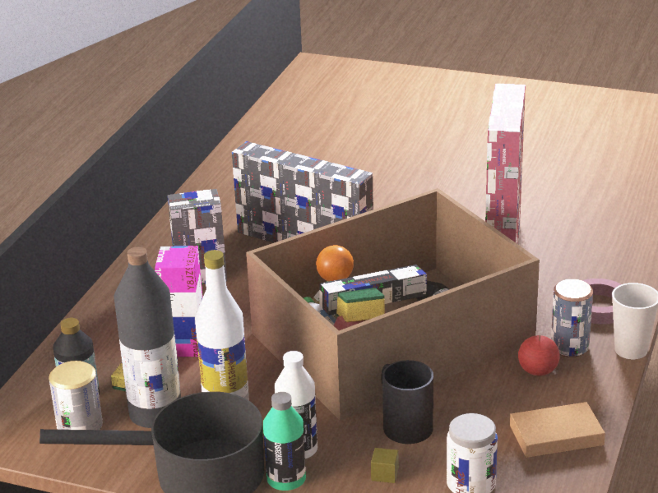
Q1. i need the depth for the cup seen at (633,319)
Measure in centimetres.
A1. 249 centimeters

Q2. which one is more distant the spot at pixel (314,320) or the spot at pixel (373,95)
A2. The spot at pixel (373,95)

Q3. Depth estimate for the spot at pixel (548,320), please. Measure in centimetres.
A3. 265 centimeters

